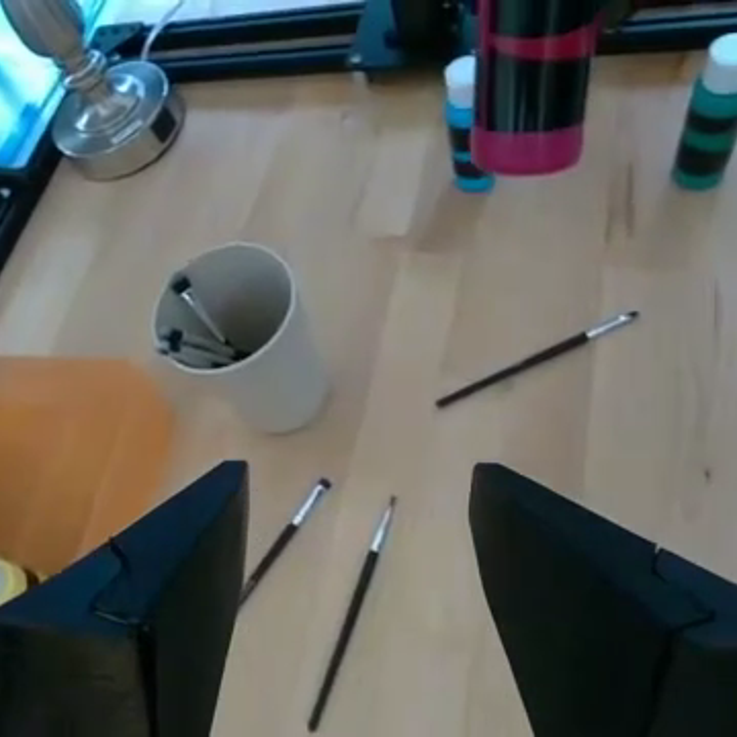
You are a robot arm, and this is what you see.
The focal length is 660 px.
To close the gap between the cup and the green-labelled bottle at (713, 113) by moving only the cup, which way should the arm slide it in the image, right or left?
Right.

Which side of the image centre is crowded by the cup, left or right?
Left.

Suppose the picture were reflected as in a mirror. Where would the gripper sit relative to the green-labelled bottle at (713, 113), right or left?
Right.

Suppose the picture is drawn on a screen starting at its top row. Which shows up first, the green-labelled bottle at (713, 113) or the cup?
The green-labelled bottle.

